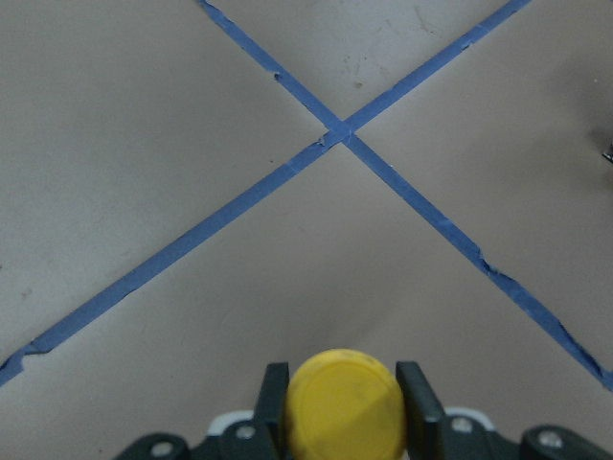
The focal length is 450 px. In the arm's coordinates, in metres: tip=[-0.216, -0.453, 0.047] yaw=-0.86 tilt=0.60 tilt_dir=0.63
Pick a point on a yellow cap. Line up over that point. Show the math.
Yellow cap: pixel (343, 402)
Going straight down, the gripper lands at: (341, 390)
Gap right in the image ≈ -0.003 m
Gap up in the image ≈ -0.008 m
Image right, in the arm's axes = (cos(yaw), sin(yaw)) = (cos(-0.86), sin(-0.86)) = (0.652, -0.758)
Image up, in the arm's axes = (-sin(yaw), cos(yaw)) = (0.758, 0.652)
Move = gap right * image right + gap up * image up = -0.003 * (0.652, -0.758) + (-0.008) * (0.758, 0.652) = (-0.008, -0.003) m
Target = tip + move = (-0.216, -0.453) + (-0.008, -0.003) = (-0.224, -0.456) m
Distance to move = sqrt((-0.008)^2 + (-0.003)^2) = 0.009 m
Lined up before the move (within 0.02 m)? 0.009 < 0.02, so yes
